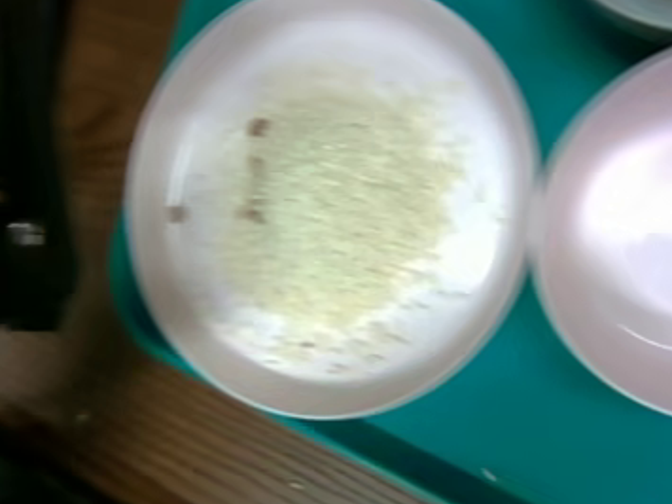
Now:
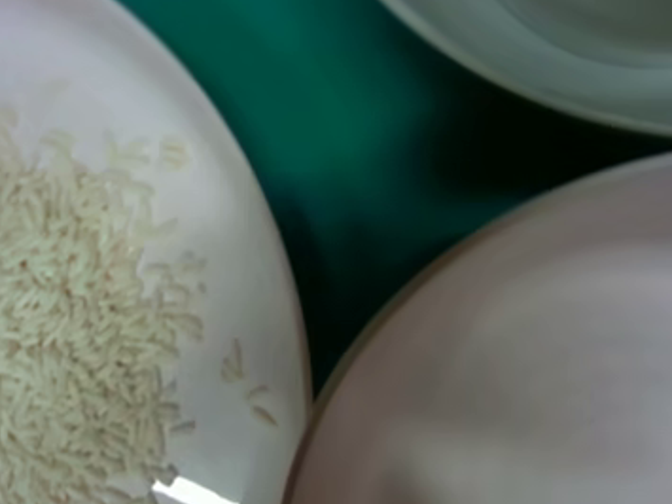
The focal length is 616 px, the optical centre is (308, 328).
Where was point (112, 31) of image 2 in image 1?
[437, 22]
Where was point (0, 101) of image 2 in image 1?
[361, 65]
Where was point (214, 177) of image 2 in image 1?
[479, 93]
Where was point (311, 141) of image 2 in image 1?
[528, 76]
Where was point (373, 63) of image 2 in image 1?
[562, 35]
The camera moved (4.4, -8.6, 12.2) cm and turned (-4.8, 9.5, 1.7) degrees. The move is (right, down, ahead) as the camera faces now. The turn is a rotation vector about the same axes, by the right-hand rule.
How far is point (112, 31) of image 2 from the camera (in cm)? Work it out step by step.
In image 1: (437, 22)
Lens distortion: small
Corrected for the turn = (437, 22) rotated by (4.8, -9.5, -1.7) degrees = (326, -41)
Disparity in x = 326 - 112 = 214 px
Pixels from centre = 326 - 308 = 18 px
Depth = (focal length × move right - pixels from centre × move ahead) / disparity = (616 × 4.4 - 18 × 12.2) / 214 = (2710.4 - 219.6) / 214 = 2490.8 / 214 = 11.6 cm
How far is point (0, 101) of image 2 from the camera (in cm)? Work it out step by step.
In image 1: (361, 65)
Lens distortion: small
Corrected for the turn = (361, 65) rotated by (4.8, -9.5, -1.7) degrees = (250, 1)
Disparity in x = 250 - 0 = 250 px
Pixels from centre = 250 - 308 = -58 px
Depth = (focal length × move right - pixels from centre × move ahead) / disparity = (616 × 4.4 - (-58) × 12.2) / 250 = (2710.4 - (-707.6)) / 250 = 3418 / 250 = 13.7 cm
